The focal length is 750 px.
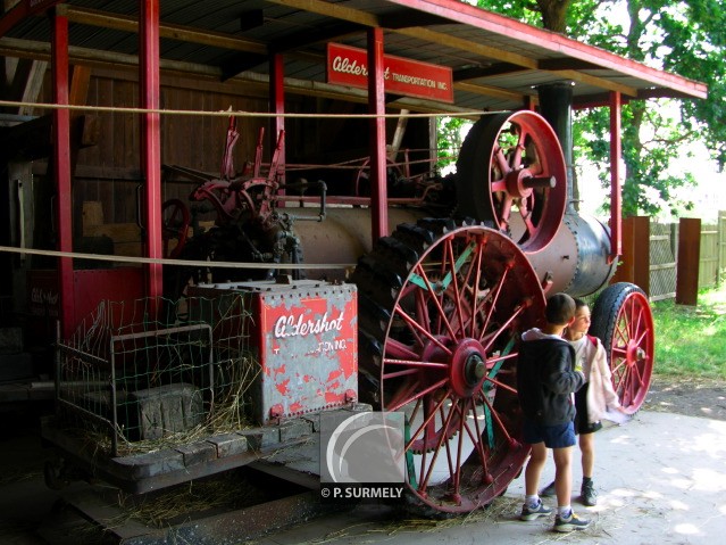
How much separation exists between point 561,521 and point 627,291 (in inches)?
119

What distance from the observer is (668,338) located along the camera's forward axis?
1022 centimetres

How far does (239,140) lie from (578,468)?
6.84m

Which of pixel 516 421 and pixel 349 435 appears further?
pixel 516 421

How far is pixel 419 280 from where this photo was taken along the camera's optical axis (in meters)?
4.32

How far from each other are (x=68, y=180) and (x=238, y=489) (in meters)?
2.19

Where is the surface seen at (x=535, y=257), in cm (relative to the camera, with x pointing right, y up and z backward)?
(145, 12, -630)

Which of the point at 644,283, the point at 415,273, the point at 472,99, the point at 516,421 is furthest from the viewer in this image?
the point at 644,283

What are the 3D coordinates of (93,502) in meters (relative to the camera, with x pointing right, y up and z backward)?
(-1.40, -1.19, -3.90)

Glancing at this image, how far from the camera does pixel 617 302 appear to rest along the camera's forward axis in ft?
21.2

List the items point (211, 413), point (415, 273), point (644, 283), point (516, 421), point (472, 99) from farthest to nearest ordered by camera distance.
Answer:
1. point (644, 283)
2. point (472, 99)
3. point (516, 421)
4. point (415, 273)
5. point (211, 413)

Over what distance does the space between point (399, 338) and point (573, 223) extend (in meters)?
2.57

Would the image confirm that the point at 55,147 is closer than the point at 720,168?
Yes

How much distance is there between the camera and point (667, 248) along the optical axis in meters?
14.5

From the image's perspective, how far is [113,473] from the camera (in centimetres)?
306

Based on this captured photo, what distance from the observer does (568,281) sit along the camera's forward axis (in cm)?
677

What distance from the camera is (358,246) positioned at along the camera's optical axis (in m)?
5.59

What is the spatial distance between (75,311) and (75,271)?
24cm

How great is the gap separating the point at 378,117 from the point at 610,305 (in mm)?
2828

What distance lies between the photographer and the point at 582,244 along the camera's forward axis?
22.5 ft

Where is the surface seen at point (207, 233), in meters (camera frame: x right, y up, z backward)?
(-1.04, 0.26, -5.05)

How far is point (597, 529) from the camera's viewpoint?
416 cm

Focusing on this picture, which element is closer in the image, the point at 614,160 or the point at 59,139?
the point at 59,139
